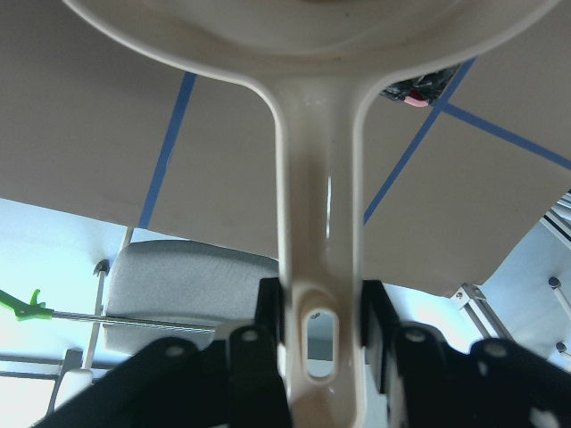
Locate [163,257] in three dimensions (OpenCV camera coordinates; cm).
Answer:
(-30.0, 10.6, 98.5)

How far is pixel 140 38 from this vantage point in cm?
13.8

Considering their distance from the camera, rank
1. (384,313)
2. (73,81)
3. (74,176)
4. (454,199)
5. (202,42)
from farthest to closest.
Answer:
(454,199)
(74,176)
(73,81)
(202,42)
(384,313)

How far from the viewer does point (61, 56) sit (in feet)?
1.123

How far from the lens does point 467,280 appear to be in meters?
0.565

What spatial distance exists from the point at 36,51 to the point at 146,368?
13.53 inches

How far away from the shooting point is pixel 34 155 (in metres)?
0.379

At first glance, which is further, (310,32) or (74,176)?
(74,176)

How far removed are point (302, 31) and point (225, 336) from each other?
0.121m

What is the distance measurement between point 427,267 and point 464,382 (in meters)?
0.455

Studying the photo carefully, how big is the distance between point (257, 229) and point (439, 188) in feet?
0.695

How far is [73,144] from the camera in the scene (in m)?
0.380

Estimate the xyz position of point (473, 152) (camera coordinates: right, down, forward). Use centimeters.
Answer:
(20.0, -6.5, 44.9)

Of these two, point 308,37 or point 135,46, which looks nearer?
point 135,46

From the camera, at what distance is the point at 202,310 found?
3.615ft

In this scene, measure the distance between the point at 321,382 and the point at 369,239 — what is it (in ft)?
1.164

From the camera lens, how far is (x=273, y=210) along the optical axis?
45.5cm

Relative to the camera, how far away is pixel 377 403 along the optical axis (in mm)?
154

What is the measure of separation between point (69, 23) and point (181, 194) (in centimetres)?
17.7

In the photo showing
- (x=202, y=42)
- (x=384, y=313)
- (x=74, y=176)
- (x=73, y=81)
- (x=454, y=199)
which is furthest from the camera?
(x=454, y=199)

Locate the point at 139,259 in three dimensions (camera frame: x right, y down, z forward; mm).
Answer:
(-355, 111, 977)

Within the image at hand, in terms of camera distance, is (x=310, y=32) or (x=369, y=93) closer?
(x=369, y=93)

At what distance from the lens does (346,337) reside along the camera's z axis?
14.9 centimetres
